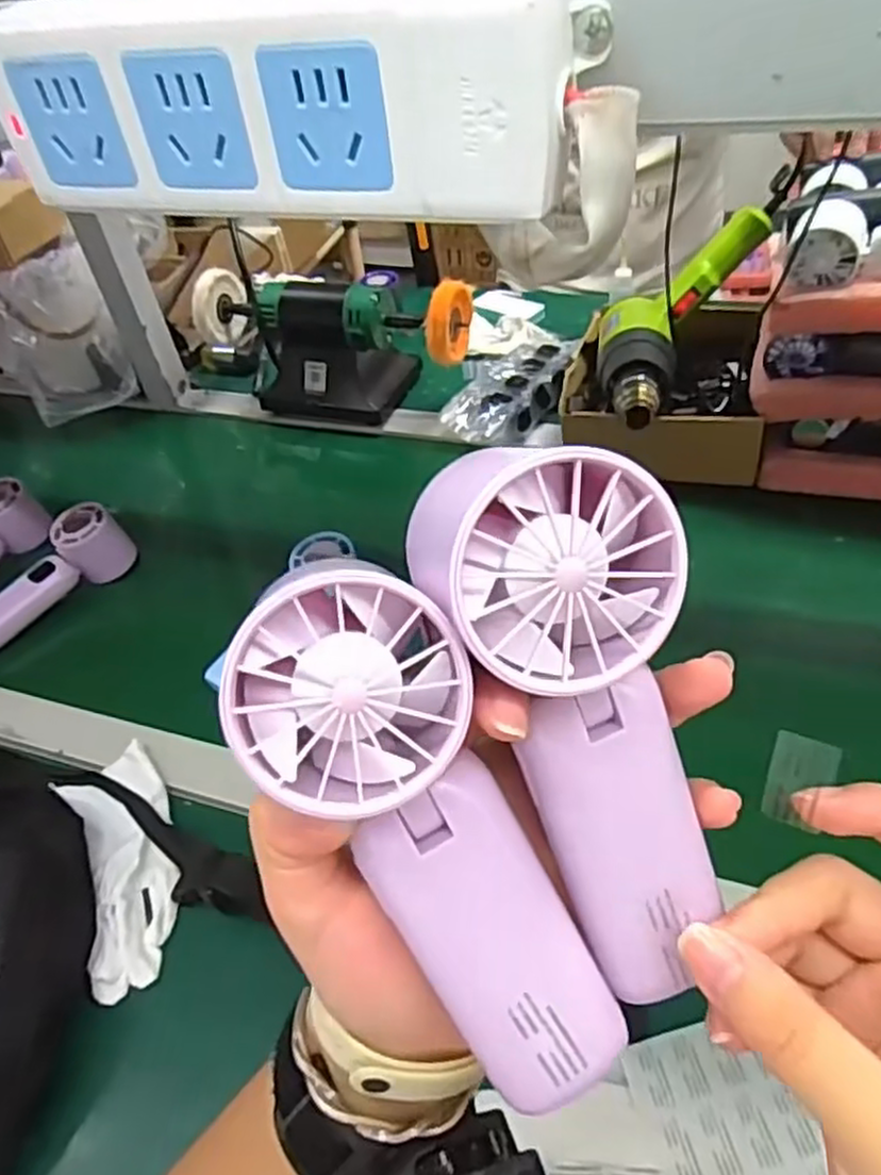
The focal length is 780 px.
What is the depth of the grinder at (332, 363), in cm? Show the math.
Endpoints: (219, 318), (469, 318)
True size ≈ 27.1 cm
Size in the image = 469 − 219 = 250 px
Distance = focal length × true size ÷ size in the image = 780 × 27.1 ÷ 250 = 84.6 cm
